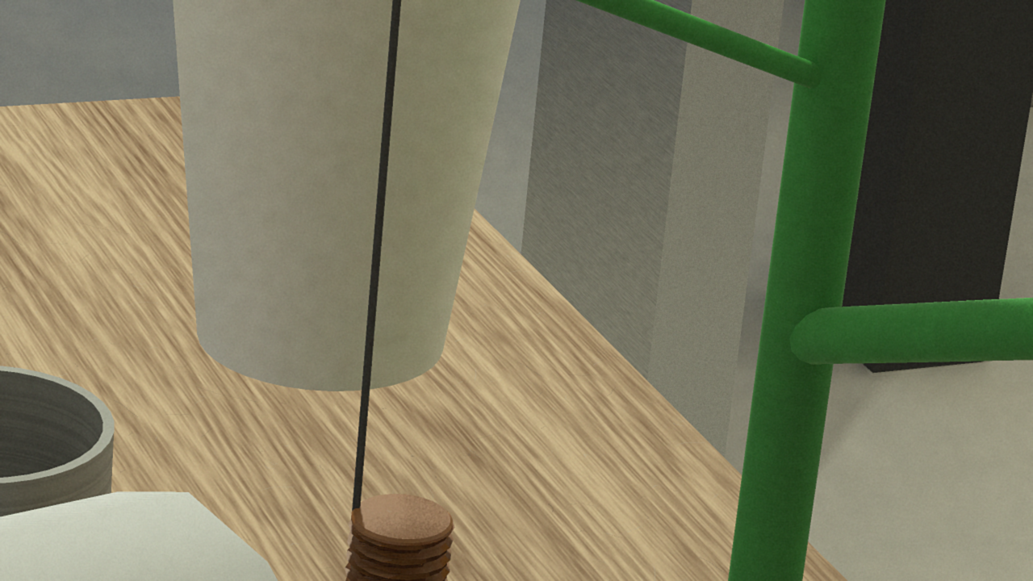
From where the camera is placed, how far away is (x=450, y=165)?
0.751m

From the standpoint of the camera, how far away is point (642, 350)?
222.2cm

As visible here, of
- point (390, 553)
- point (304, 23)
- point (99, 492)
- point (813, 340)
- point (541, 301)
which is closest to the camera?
point (390, 553)

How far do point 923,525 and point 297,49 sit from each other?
184.7 cm

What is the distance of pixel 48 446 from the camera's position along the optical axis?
2.935 feet

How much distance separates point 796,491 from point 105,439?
23.3 cm

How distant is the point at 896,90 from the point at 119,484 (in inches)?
67.42

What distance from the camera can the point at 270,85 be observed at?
0.730 m

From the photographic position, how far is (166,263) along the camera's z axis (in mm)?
1225

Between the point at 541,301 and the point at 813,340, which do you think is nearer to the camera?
the point at 813,340

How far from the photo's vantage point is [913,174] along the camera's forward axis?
2702 mm

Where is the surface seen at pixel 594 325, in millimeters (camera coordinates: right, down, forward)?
(55, 25, 2293)

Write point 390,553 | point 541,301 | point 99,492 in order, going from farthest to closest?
1. point 541,301
2. point 99,492
3. point 390,553

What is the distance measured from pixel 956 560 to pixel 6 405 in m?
1.656

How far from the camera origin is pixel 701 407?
224.7cm

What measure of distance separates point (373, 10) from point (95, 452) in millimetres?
186

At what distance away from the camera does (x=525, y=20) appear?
3558 mm

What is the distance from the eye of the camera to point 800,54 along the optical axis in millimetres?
663

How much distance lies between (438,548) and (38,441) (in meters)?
0.314

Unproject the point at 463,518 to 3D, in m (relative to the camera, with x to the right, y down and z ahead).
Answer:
(-0.017, 0.075, 1.056)

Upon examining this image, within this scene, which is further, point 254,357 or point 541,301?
point 541,301

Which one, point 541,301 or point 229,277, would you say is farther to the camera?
point 541,301

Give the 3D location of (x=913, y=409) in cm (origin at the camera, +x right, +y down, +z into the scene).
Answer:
(33.3, 10.0, 271.4)
